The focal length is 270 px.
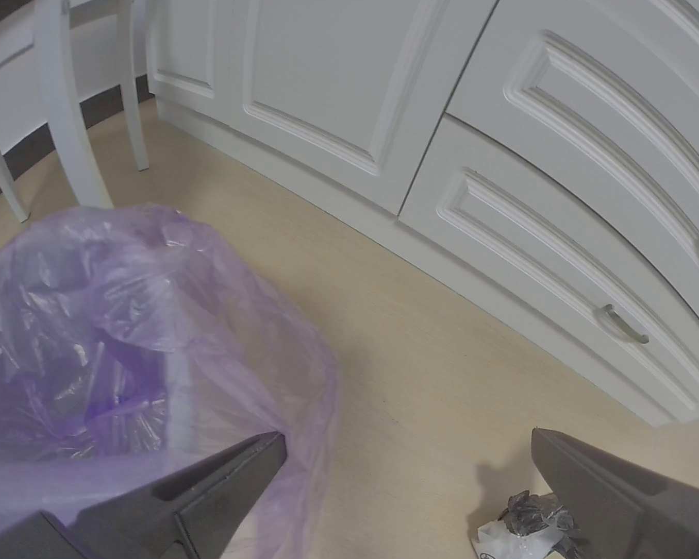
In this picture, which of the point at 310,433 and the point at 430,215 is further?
the point at 430,215

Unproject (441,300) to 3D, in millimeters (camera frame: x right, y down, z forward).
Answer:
(160, 35, 446)

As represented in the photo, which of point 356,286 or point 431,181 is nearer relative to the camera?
point 431,181

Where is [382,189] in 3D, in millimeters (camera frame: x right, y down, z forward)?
(49, -141, 406)

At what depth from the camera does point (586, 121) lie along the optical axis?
184 mm

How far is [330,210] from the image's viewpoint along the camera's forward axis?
513mm

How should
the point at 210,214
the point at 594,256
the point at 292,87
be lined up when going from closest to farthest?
the point at 594,256
the point at 292,87
the point at 210,214

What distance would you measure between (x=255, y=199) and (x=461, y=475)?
22.84 inches

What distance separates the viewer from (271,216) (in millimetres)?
497

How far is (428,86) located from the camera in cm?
27.0

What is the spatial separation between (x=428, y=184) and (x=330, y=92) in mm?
195

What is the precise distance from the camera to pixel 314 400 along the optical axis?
0.319 meters

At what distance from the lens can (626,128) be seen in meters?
0.158

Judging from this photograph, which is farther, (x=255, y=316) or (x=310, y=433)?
(x=255, y=316)

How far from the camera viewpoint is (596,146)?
190mm

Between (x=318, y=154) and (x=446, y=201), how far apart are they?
0.224 m

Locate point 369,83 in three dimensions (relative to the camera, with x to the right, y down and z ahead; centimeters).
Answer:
(1.5, -25.7, 30.8)

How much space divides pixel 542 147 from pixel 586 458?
0.309m

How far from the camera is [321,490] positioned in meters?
0.256

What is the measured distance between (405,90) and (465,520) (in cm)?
55.3

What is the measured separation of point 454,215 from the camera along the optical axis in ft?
1.181

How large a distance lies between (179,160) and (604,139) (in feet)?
2.506

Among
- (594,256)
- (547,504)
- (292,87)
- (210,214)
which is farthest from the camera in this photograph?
(210,214)
